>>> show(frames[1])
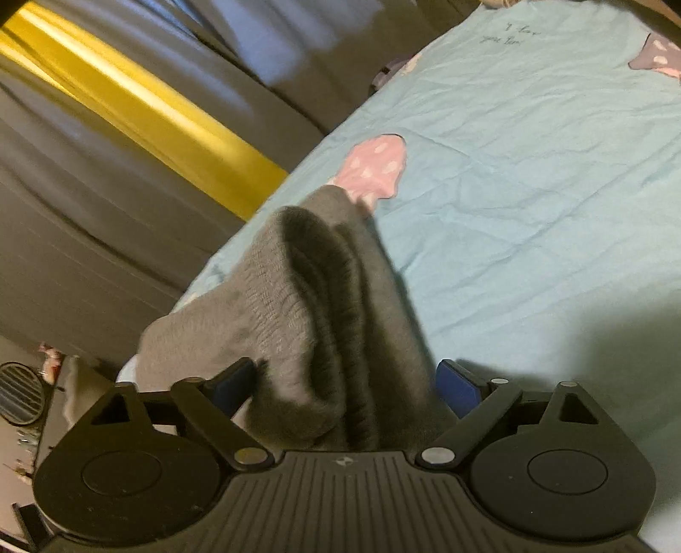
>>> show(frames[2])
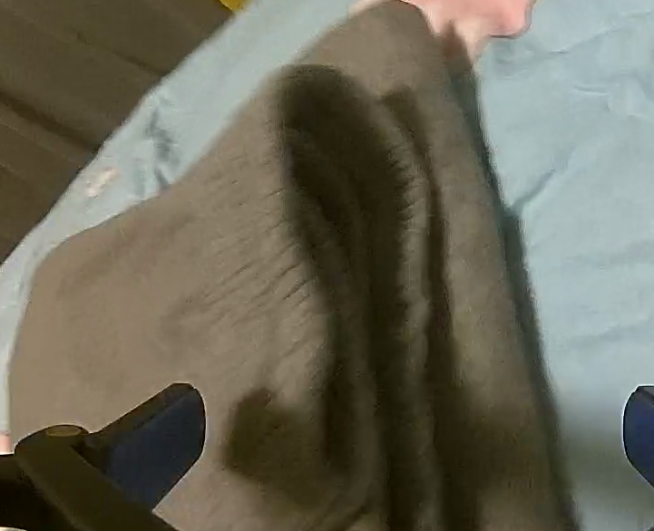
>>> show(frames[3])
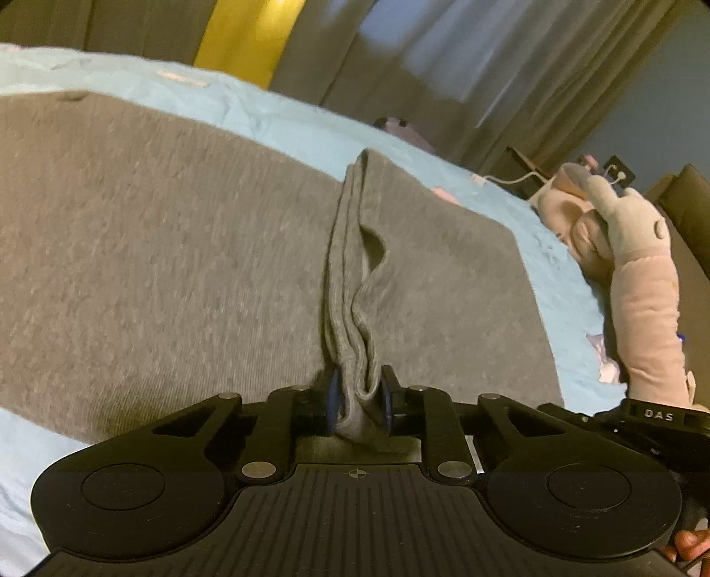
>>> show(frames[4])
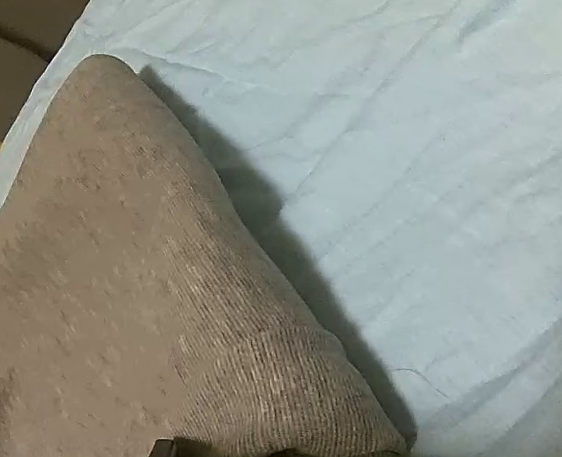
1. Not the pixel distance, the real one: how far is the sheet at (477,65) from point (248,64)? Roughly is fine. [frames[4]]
The 3D distance between the sheet at (477,65) and point (248,64) comes to 12 cm.
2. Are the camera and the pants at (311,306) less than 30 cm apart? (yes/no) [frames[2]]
yes
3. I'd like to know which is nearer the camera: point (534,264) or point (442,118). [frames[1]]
Looking at point (534,264) and point (442,118), what sits nearer the lens is point (534,264).
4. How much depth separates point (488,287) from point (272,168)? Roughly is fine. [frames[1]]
Along the viewing axis, point (272,168) lies beyond point (488,287) by 95 cm.
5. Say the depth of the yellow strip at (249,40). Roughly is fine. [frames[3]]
The depth of the yellow strip at (249,40) is 78 cm.
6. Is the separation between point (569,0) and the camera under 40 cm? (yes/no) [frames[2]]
yes
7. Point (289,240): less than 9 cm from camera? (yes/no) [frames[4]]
no
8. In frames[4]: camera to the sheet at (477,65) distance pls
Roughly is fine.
The distance between the lens and the sheet at (477,65) is 18 cm.
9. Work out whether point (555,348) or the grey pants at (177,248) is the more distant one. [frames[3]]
Comparing the grey pants at (177,248) and point (555,348), the more distant object is point (555,348).
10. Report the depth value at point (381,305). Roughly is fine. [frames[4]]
The scene depth at point (381,305) is 17 cm.
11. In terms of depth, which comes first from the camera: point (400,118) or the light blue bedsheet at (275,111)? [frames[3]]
Comparing how far point (400,118) and the light blue bedsheet at (275,111) are from the camera, the nearer is the light blue bedsheet at (275,111).
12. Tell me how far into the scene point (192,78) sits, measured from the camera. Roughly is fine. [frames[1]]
By my estimate, point (192,78) is 83 cm from the camera.
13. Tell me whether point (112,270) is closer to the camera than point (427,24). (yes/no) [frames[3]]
yes
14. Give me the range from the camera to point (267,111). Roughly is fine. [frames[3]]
The distance from the camera to point (267,111) comes out to 34 cm.
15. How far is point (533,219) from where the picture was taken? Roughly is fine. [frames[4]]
The scene depth at point (533,219) is 15 cm.
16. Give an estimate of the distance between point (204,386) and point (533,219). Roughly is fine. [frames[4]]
Measured point to point, point (204,386) and point (533,219) are 10 cm apart.
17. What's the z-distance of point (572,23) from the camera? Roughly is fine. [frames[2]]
The image puts point (572,23) at a depth of 22 cm.
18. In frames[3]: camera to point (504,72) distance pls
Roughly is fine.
From where the picture was taken, point (504,72) is about 106 cm away.
